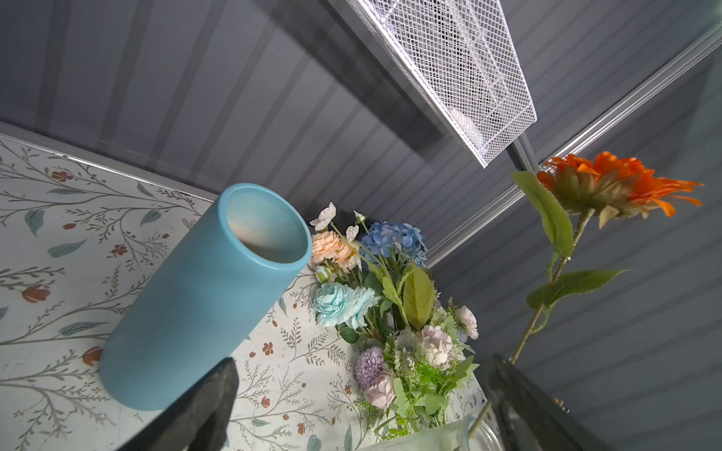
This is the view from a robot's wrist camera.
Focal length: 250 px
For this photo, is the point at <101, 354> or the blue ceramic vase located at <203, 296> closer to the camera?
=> The blue ceramic vase located at <203, 296>.
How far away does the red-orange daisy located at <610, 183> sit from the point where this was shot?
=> Approx. 0.20 meters.
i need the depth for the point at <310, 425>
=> Approx. 0.33 meters.
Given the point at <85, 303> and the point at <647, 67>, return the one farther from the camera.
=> The point at <647, 67>.
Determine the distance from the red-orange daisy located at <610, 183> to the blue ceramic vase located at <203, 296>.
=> Approx. 0.30 meters.
